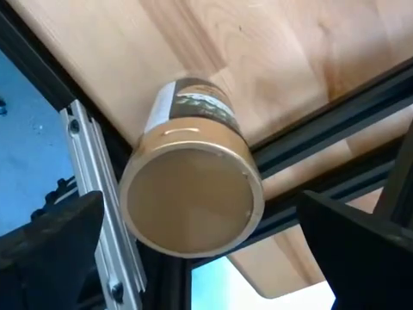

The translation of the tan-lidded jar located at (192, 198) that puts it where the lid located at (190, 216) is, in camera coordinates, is 0.1 cm to the left, 0.9 cm down and 0.5 cm forward.
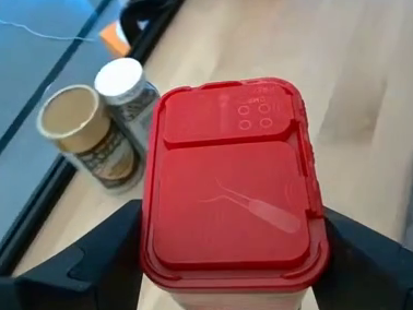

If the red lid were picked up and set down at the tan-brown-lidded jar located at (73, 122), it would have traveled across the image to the left.
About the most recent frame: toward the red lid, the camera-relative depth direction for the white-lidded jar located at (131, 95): closer
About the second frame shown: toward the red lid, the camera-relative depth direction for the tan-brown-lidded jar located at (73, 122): closer
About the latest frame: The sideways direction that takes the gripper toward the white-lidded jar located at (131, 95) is left.
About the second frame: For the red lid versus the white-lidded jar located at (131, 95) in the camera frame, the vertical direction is down.
